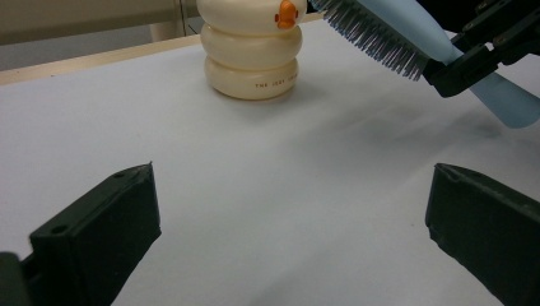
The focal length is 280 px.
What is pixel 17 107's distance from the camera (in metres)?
0.258

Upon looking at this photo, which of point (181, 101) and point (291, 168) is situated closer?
point (291, 168)

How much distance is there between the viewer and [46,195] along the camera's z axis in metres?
0.186

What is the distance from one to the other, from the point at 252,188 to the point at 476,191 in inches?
5.84

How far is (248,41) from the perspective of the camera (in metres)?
0.249

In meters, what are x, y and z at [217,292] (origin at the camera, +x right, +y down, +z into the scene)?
(-0.028, 0.075, 0.147)

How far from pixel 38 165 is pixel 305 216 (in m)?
0.201

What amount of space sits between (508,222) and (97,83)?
35.1cm

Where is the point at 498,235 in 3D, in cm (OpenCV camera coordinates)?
(5.7, 2.0, 6.8)

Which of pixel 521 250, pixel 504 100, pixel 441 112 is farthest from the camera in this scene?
pixel 441 112

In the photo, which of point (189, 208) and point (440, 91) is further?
point (440, 91)

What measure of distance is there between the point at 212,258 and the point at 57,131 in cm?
18.4

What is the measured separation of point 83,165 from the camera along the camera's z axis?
209 millimetres

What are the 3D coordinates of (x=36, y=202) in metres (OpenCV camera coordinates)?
(-0.155, 0.032, 0.182)

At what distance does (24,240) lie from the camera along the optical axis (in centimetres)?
16.2

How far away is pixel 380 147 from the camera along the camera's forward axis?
248 millimetres

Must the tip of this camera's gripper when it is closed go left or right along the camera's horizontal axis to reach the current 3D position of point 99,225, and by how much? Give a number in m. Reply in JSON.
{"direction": "left", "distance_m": 0.047}

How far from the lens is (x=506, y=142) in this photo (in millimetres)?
266

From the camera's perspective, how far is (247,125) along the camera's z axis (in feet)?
0.851

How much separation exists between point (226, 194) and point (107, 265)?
13.5 centimetres

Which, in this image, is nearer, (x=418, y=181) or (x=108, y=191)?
(x=108, y=191)

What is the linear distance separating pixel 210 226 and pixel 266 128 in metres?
0.112

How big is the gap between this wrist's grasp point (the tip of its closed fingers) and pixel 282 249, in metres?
0.075

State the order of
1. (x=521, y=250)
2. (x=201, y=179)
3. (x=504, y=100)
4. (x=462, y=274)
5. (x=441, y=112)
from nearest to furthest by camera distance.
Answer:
(x=521, y=250), (x=462, y=274), (x=201, y=179), (x=504, y=100), (x=441, y=112)

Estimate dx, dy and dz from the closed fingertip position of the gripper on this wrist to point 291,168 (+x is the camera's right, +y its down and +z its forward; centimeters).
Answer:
(0.7, 0.5, 10.7)

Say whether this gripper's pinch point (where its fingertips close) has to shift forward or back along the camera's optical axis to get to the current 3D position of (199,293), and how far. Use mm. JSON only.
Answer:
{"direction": "forward", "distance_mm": 33}

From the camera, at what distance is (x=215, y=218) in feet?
0.597
